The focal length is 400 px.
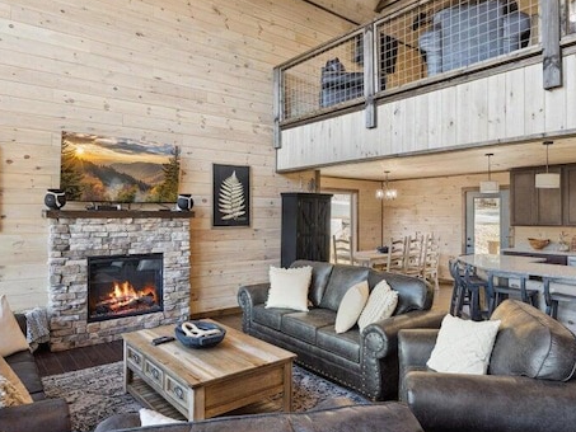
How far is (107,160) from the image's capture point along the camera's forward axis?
495cm

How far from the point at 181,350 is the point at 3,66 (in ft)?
12.0

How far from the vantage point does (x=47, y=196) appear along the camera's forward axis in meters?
4.44

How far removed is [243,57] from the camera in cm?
618

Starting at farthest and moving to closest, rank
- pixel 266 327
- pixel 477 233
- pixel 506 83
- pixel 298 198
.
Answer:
1. pixel 477 233
2. pixel 298 198
3. pixel 266 327
4. pixel 506 83

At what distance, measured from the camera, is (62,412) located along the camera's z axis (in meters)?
1.78

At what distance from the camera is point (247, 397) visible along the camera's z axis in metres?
2.74

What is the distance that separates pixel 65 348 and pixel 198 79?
12.4 feet

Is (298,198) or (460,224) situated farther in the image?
(460,224)

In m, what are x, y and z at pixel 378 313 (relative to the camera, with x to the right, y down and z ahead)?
(0.76, 0.82, 3.34)

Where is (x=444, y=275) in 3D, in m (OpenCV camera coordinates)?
(3.47, 1.31, 8.79)

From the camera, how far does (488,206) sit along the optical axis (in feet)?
26.4

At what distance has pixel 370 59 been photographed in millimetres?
4692

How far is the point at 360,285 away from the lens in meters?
3.66

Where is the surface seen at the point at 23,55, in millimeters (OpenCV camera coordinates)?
(-2856, -1739, 4534)

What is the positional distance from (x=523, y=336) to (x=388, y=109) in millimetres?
3040

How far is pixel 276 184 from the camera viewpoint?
21.5ft

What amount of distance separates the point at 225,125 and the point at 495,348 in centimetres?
476

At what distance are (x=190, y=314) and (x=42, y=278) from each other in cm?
180

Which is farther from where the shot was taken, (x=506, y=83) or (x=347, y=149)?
(x=347, y=149)

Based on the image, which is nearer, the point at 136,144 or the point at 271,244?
the point at 136,144

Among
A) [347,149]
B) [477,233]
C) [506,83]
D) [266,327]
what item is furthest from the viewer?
[477,233]

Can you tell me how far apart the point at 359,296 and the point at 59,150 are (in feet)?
12.3
